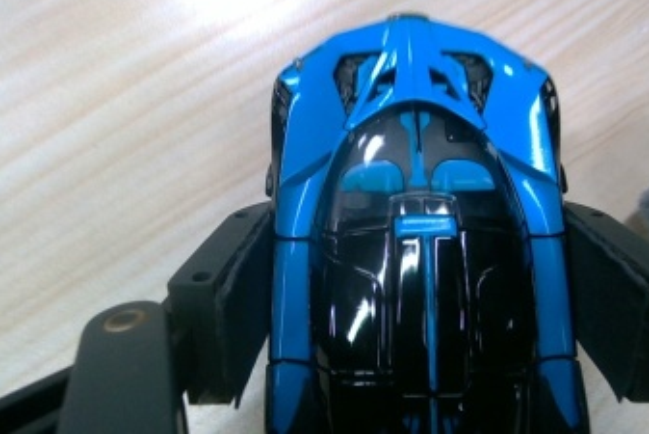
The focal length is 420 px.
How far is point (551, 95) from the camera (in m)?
0.094
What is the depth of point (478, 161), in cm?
8.5
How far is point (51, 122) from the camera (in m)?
0.132
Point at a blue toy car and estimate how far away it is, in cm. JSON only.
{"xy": [422, 340], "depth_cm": 7.1}
